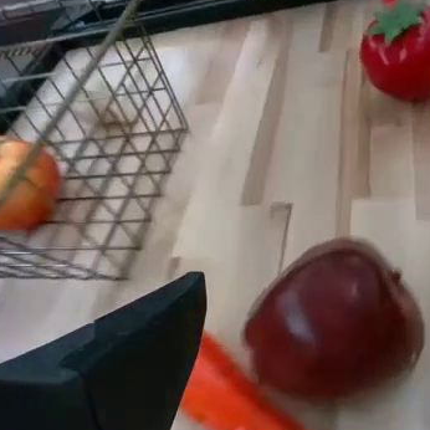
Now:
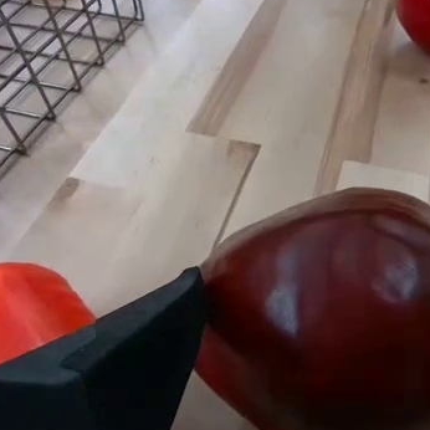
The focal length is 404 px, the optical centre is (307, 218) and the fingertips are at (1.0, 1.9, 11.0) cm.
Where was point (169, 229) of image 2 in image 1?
[245, 279]
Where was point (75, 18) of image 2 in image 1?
[141, 140]
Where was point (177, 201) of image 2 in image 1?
[245, 258]
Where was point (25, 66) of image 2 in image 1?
[123, 185]
